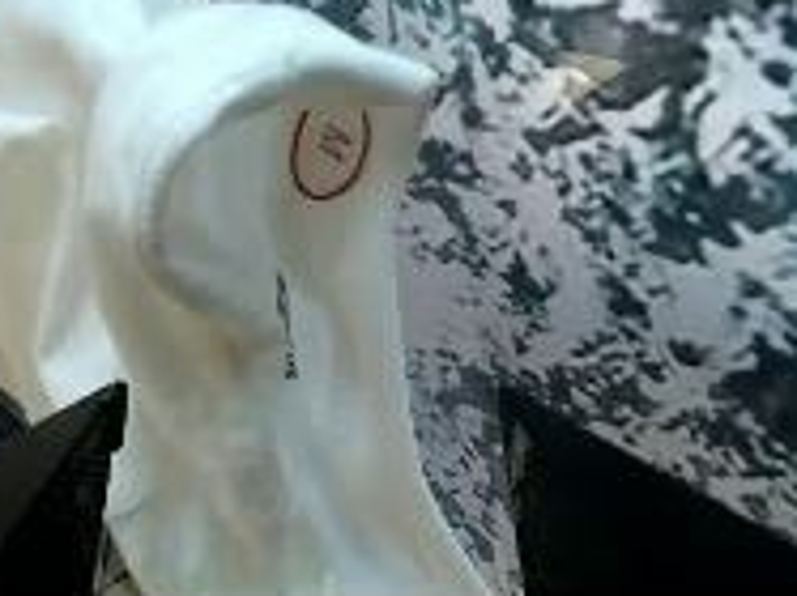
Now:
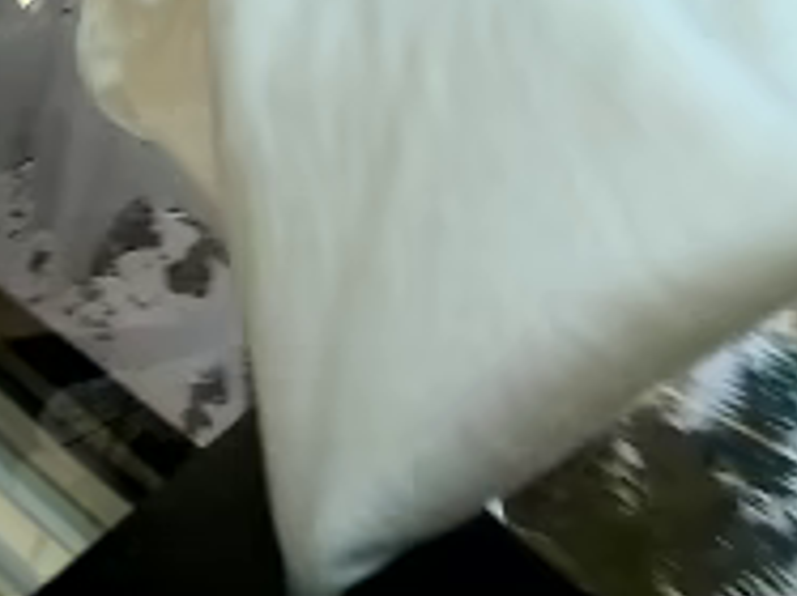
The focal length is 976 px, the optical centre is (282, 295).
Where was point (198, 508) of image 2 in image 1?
on the gripper
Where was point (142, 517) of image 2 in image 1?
on the gripper
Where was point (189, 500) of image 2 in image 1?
on the gripper
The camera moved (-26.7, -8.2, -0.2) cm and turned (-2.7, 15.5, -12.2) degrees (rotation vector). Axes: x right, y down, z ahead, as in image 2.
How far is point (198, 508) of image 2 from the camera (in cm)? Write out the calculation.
In image 1: it moves with the camera, so can't triangulate
Estimated depth ≈ 11.7 cm
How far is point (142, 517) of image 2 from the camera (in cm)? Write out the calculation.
In image 1: it moves with the camera, so can't triangulate
Estimated depth ≈ 11.2 cm
